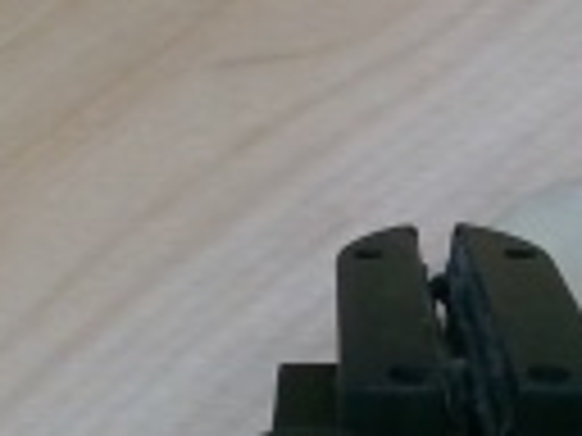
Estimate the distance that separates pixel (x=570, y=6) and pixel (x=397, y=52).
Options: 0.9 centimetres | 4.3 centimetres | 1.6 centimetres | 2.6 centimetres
2.6 centimetres
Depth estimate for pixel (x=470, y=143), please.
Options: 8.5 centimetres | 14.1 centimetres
14.1 centimetres
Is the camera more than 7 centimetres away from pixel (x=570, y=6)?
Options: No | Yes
Yes
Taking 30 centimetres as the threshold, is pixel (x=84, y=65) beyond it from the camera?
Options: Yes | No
No
